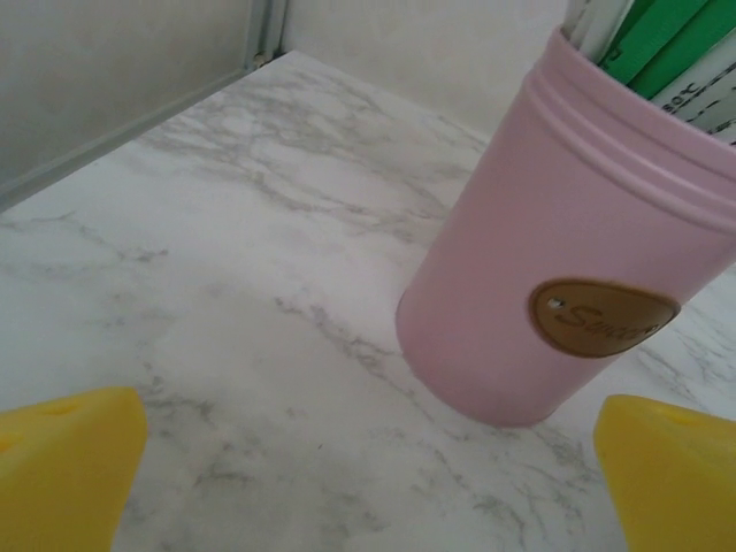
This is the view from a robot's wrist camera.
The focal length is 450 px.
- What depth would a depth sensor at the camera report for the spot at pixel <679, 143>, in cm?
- 12.3 cm.
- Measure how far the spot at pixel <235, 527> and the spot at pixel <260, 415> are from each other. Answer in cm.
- 4.4 cm.
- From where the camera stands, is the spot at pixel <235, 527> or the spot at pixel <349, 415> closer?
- The spot at pixel <235, 527>.
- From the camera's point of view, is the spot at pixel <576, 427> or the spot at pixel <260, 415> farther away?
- The spot at pixel <576, 427>.
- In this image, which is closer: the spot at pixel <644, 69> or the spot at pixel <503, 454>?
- The spot at pixel <644, 69>.
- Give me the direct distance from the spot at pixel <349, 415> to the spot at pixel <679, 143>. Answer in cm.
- 16.0 cm.
